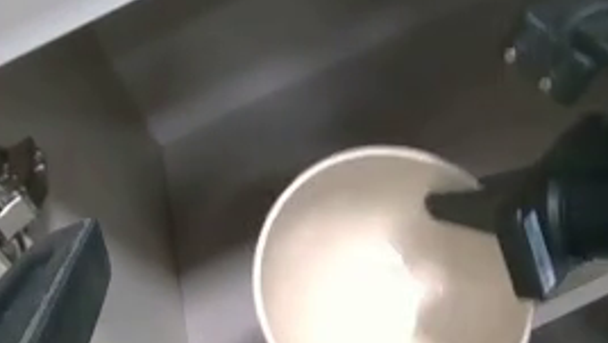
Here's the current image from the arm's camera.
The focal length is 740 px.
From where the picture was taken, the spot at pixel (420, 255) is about 42.1 cm away.
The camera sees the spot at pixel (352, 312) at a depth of 41.2 cm.
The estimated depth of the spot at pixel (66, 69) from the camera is 61.4 cm.
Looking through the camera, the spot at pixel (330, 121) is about 76.6 cm away.
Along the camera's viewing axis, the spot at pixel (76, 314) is 11.0 cm out.
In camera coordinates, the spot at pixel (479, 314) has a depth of 39.1 cm.
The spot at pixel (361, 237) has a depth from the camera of 42.5 cm.
